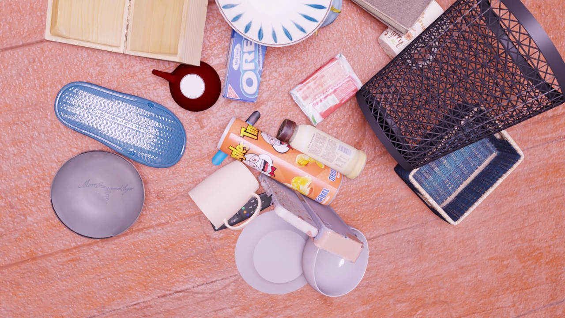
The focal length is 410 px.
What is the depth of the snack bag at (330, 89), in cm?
71.7
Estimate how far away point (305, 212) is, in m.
0.636
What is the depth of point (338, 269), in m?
0.722
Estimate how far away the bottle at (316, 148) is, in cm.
72.5
